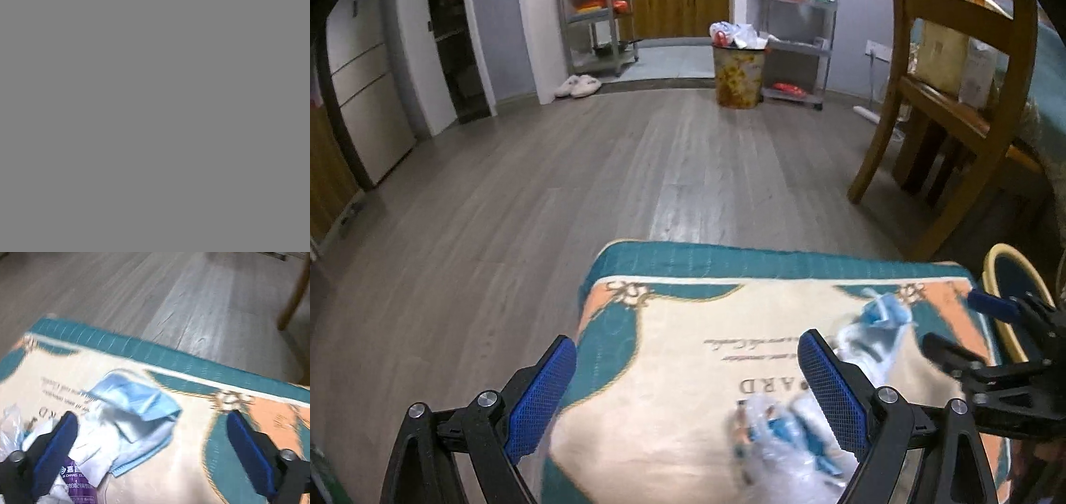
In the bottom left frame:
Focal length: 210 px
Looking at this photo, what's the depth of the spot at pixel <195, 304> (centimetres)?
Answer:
70.4 centimetres
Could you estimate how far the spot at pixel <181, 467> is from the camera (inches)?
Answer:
7.6 inches
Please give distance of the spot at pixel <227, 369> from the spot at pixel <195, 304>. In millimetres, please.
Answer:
525 millimetres
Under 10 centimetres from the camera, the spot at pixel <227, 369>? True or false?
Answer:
false
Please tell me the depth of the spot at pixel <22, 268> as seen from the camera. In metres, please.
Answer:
1.159 metres
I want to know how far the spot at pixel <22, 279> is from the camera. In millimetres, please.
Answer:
1022 millimetres
